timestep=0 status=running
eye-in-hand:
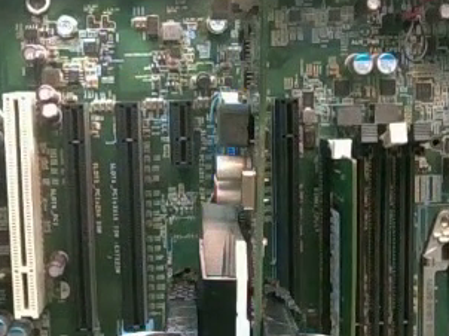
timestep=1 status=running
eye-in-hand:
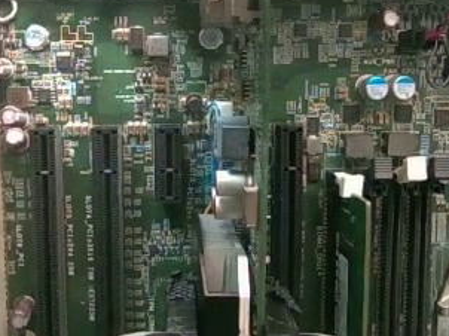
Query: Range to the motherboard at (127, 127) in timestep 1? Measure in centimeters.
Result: 20.0 centimeters.
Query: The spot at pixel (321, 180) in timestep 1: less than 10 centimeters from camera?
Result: No.
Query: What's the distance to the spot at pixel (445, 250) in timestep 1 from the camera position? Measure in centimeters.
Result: 22.0 centimeters.
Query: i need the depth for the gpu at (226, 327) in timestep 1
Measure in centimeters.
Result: 13.3 centimeters.
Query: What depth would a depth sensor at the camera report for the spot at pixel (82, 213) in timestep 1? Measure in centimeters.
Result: 20.2 centimeters.
